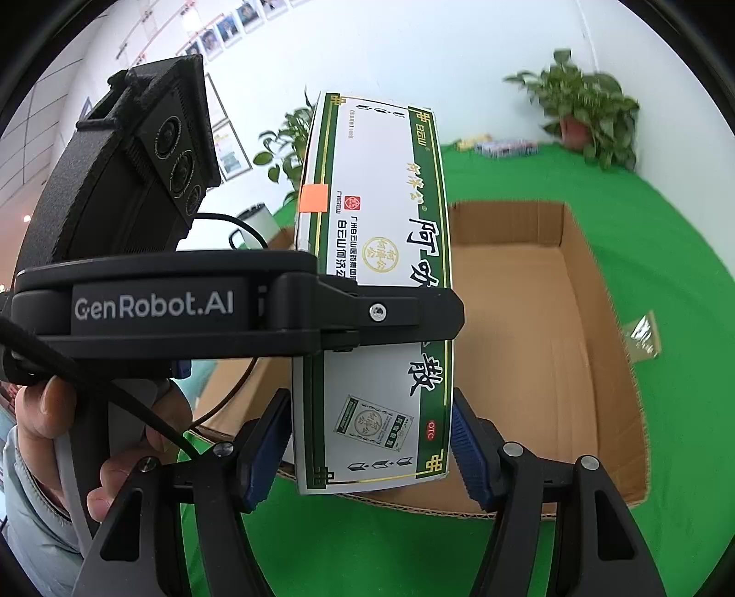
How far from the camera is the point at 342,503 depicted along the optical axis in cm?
21.8

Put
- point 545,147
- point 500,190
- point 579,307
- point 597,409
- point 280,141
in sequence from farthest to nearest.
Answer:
point 280,141 > point 545,147 > point 500,190 > point 579,307 > point 597,409

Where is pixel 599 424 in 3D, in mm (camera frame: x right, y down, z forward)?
(203, 92, 175)

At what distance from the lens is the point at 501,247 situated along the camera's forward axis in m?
0.378

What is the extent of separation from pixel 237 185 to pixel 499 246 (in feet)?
5.123

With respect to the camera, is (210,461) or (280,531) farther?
(280,531)

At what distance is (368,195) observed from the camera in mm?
119

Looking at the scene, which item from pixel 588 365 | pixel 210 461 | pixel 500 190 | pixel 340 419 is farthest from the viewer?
pixel 500 190

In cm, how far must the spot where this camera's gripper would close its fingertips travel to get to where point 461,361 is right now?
18.1

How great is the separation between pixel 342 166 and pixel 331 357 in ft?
0.282

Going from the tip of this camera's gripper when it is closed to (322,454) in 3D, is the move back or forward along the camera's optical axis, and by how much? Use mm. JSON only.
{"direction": "back", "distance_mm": 25}

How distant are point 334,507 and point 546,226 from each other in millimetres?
425

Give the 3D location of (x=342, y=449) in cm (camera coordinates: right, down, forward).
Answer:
(-1.1, 5.2, 10.6)

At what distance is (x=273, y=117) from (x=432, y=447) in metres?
1.464

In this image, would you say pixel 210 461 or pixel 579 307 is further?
pixel 579 307

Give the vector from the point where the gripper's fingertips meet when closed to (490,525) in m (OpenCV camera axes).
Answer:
(0.097, 0.129, 0.039)

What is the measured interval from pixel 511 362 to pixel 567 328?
0.083 m

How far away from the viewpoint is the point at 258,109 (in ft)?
3.337

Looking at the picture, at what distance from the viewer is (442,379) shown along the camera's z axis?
0.117m

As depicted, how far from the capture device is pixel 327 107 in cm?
11.7

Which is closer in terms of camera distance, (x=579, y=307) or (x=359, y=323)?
(x=359, y=323)

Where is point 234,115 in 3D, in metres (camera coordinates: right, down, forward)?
(-0.696, -1.051, 1.062)

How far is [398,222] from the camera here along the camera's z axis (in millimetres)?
121

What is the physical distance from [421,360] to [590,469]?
0.081 m

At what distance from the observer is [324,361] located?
10.7 cm

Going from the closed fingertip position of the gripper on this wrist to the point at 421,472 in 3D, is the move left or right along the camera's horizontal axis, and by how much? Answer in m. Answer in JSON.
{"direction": "right", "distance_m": 0.022}

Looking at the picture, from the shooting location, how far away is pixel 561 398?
214 mm
